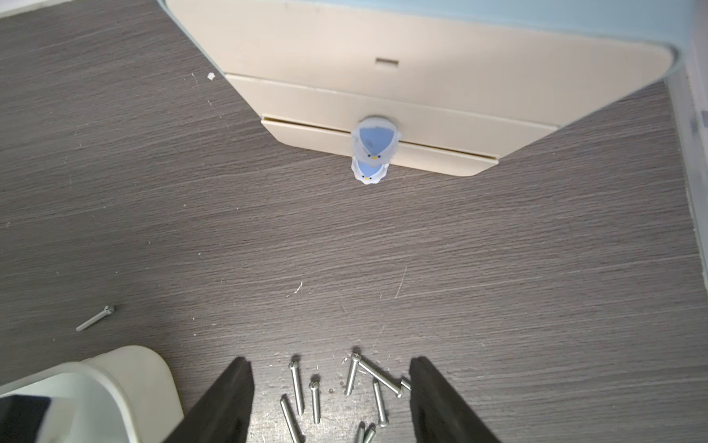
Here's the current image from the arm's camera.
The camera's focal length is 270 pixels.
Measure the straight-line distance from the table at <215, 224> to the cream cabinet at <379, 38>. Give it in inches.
roughly 8.6 inches
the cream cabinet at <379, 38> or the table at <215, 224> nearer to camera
I'd say the cream cabinet.
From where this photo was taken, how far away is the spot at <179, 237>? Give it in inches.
The depth is 9.8 inches.
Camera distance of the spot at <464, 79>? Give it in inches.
4.1 inches, roughly.
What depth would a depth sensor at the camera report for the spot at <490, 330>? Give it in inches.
Maybe 9.4 inches.
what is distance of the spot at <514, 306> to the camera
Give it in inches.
Depth: 9.4 inches.
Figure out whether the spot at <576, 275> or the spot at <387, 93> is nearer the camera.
The spot at <387, 93>, it seems.
